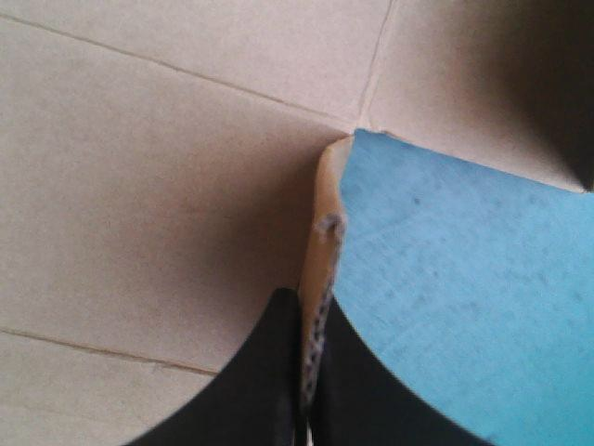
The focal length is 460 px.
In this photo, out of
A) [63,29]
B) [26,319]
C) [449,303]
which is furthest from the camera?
[449,303]

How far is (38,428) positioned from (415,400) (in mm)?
161

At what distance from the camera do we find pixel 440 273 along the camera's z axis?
184 millimetres

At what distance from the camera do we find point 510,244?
18.6 centimetres

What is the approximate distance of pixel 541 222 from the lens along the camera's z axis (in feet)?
0.609

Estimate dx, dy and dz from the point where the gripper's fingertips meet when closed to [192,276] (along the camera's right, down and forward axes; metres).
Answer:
(-0.039, -0.005, 0.045)

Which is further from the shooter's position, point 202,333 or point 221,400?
point 202,333

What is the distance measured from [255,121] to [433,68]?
65 mm

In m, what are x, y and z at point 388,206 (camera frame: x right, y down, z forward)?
(0.035, 0.002, 0.173)

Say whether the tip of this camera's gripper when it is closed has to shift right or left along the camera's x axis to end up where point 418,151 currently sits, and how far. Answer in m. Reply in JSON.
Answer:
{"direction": "right", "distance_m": 0.044}

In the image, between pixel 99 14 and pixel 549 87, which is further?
pixel 549 87

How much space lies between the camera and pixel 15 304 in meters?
0.159

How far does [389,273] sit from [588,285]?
90mm

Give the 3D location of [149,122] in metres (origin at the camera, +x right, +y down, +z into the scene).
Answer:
(-0.048, -0.026, 0.151)

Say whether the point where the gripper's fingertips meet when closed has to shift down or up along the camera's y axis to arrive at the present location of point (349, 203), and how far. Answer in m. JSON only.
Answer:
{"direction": "up", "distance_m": 0.031}

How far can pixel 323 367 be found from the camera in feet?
0.268

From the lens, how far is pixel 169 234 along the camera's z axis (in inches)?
6.36

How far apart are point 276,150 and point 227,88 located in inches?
1.04

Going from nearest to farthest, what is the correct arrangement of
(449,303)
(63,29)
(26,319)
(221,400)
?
(221,400) → (63,29) → (26,319) → (449,303)

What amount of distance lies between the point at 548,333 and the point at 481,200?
0.072 metres

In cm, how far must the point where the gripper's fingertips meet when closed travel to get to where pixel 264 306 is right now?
5.4

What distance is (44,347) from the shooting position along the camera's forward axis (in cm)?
16.4

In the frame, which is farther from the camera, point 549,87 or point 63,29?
point 549,87

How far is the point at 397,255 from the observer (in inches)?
7.03

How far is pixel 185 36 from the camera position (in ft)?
0.481

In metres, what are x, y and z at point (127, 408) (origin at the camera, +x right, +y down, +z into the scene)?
(-0.064, 0.079, 0.176)

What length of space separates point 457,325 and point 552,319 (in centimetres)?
4.4
